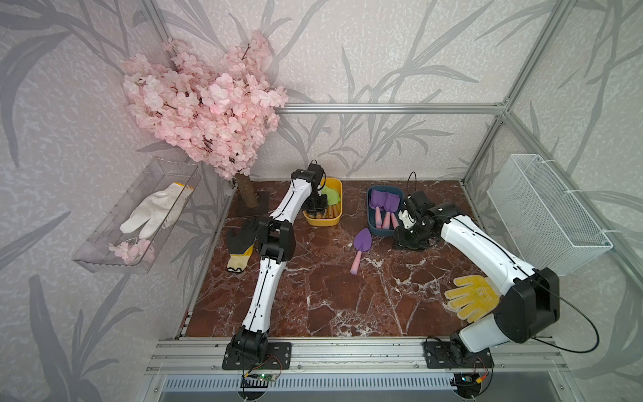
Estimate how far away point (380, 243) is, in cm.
101.0
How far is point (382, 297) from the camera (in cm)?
86.7
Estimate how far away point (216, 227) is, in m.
1.116
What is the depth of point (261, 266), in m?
0.692
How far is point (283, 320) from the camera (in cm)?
82.1
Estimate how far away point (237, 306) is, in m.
0.851
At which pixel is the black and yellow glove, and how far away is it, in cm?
(237, 227), 105.7 cm
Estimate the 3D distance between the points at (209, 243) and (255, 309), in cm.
52.8
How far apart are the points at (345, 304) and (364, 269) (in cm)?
15.4
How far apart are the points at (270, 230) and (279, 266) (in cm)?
10.7
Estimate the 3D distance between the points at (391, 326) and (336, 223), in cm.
43.5
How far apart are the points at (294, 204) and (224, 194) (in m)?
0.659
